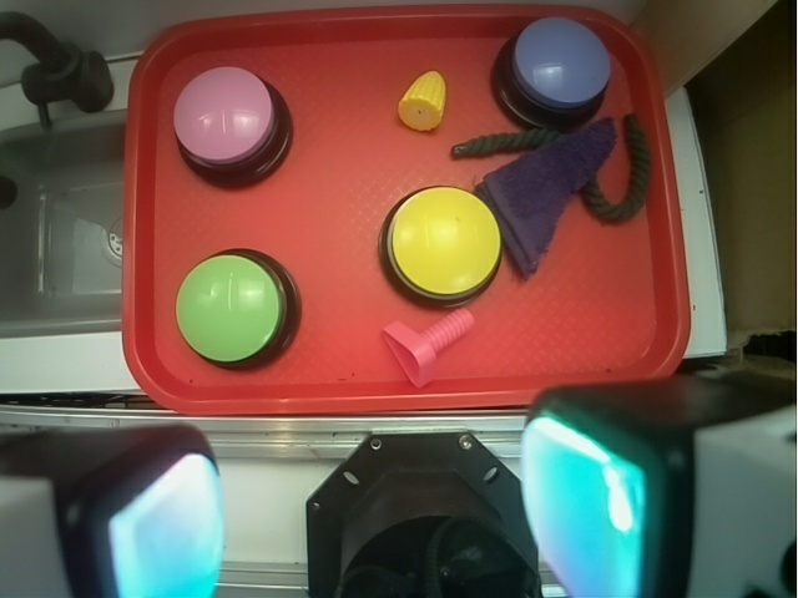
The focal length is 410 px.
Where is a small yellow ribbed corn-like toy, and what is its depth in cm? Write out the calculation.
Pixel: (423, 102)
Endpoints: (422, 75), (422, 131)
Size in the image = 131 - 75 = 56 px
Real size ≈ 3.9 cm
Distance from the camera = focal length × real size / size in the image = 410 × 3.9 / 56 = 28.6 cm
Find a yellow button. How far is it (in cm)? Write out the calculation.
Pixel: (442, 244)
Endpoints: (388, 241), (500, 241)
Size in the image = 500 - 388 = 112 px
Real size ≈ 7.6 cm
Distance from the camera = focal length × real size / size in the image = 410 × 7.6 / 112 = 27.8 cm
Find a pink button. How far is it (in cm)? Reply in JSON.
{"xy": [228, 120], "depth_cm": 27.5}
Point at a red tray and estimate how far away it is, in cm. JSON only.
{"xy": [338, 361], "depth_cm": 29.5}
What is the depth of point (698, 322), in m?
0.308
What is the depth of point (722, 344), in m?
0.307
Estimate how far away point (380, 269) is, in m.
0.301
